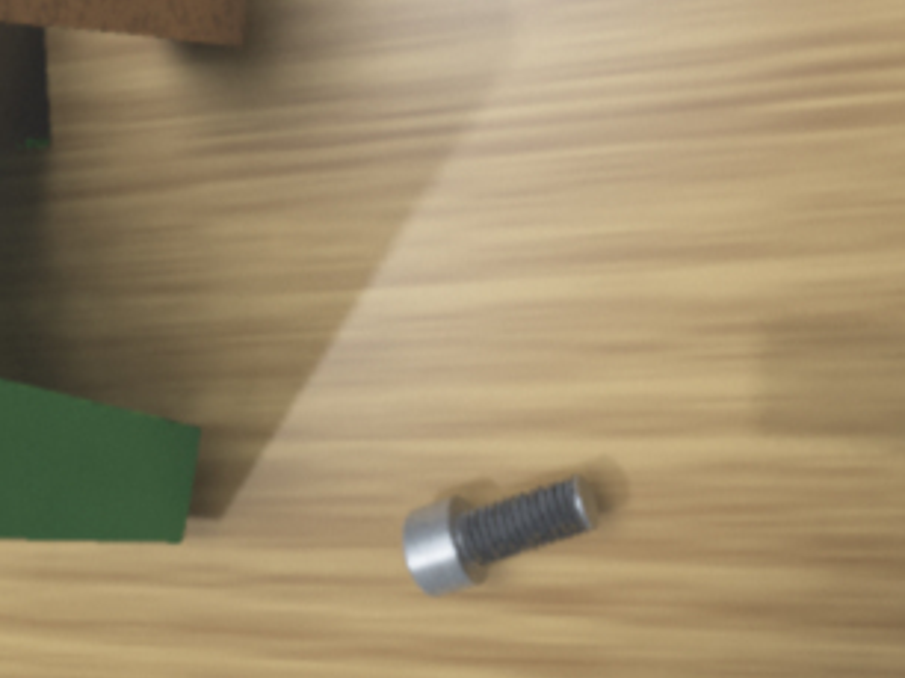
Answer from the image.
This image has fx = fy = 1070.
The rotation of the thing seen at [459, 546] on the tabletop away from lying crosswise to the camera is 23 deg.
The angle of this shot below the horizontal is 70 deg.
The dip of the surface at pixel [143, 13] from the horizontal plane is 90 deg.
